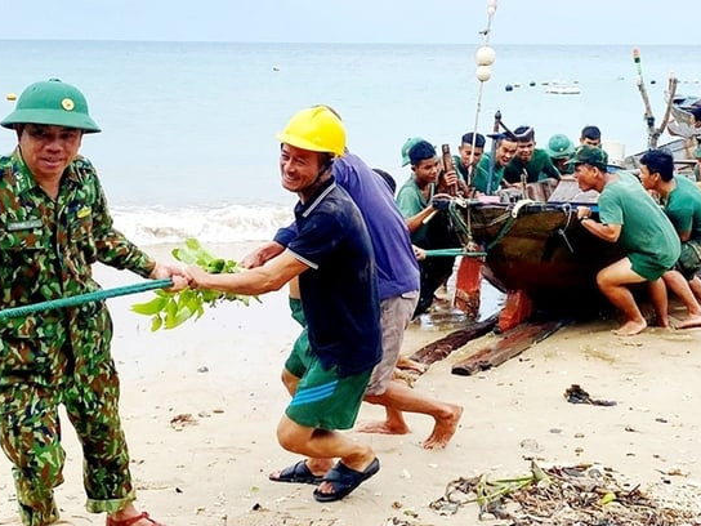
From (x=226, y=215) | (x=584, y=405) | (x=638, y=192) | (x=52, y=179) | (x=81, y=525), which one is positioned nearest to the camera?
(x=52, y=179)

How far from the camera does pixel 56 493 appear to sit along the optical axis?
17.0 feet

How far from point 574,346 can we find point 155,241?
31.7 ft

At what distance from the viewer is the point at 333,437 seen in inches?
189

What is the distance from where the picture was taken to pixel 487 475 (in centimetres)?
522

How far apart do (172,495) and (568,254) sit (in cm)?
507

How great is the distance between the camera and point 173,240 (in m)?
16.8

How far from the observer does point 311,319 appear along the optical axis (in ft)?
14.9

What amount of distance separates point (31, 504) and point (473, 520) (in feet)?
6.36

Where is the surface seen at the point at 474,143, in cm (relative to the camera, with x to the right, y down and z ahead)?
(119, -114, 973)

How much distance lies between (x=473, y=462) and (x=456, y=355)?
2.82 metres

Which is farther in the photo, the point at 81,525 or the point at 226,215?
the point at 226,215

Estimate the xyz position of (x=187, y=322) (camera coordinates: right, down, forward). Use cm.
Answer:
(-153, 56, 961)

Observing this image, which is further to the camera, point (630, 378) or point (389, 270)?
point (630, 378)

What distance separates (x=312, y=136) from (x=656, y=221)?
5119 millimetres

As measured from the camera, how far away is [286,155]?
4.34 metres

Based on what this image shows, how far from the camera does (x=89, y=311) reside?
4060mm

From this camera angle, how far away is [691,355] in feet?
26.5

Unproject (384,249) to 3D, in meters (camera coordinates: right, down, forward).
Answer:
(0.18, -0.07, 5.31)

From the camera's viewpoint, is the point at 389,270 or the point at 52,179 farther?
the point at 389,270

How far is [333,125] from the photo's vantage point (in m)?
4.31

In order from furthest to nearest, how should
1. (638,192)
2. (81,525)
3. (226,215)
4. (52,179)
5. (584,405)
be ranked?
(226,215), (638,192), (584,405), (81,525), (52,179)

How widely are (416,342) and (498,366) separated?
1.27 m
